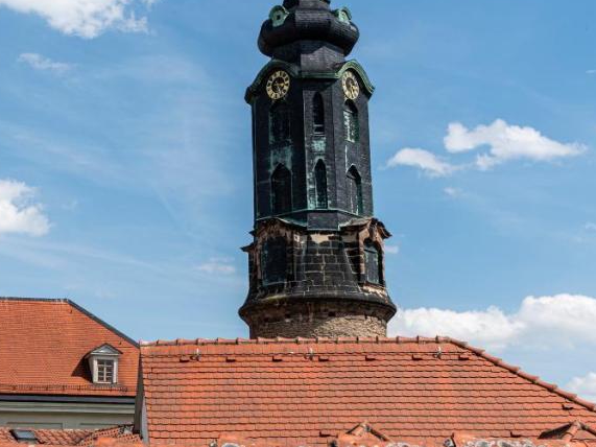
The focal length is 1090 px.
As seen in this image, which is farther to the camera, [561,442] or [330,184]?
[330,184]

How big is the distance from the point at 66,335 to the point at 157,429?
26.4m

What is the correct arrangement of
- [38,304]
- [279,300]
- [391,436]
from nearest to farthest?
[391,436], [279,300], [38,304]

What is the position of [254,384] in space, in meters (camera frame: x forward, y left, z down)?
(17.23, 0.70, 2.53)

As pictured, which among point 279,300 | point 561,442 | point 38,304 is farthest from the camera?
point 38,304

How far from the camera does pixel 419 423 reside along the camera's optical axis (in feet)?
54.2

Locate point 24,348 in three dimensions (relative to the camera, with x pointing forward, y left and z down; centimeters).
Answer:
(4048, 1029, 474)

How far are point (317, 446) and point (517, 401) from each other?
1501cm

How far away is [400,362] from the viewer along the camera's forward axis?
58.7 ft

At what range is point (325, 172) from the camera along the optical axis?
32178 millimetres

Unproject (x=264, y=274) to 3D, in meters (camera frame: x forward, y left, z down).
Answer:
(31.76, 0.98, 1.46)

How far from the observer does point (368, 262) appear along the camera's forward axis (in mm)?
31612

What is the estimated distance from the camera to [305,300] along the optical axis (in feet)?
101

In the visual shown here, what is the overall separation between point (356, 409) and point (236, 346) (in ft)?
7.60

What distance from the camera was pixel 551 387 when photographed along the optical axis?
1777 cm

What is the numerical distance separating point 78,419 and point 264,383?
23202 millimetres

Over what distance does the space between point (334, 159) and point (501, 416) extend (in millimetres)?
16097

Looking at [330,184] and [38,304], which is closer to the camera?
[330,184]

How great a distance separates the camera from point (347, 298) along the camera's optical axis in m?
30.7

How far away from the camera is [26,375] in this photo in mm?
39229

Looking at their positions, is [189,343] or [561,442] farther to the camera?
[189,343]

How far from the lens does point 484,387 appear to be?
17.5 meters

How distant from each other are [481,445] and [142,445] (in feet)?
2.81
